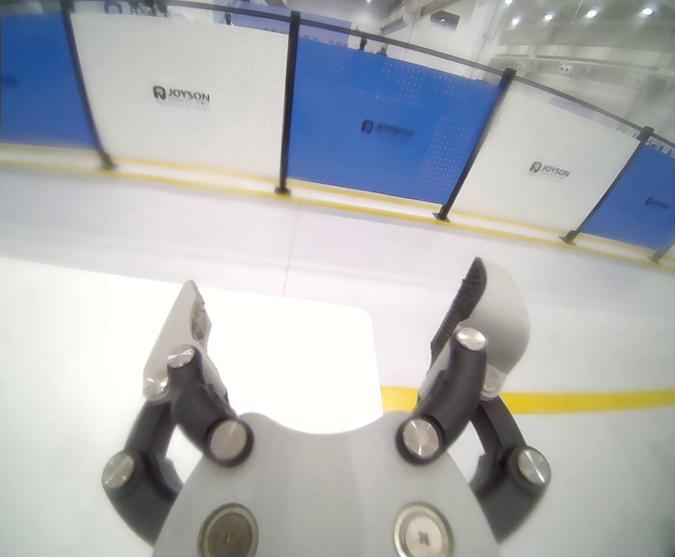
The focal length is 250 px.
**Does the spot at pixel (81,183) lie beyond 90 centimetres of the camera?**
yes

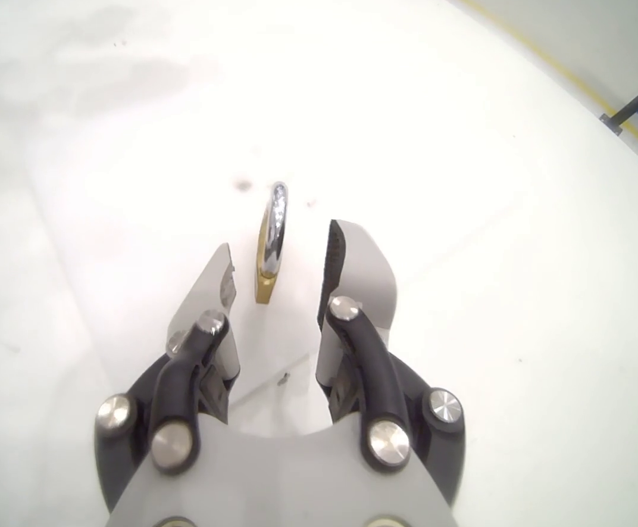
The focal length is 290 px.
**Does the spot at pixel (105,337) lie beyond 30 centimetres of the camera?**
no

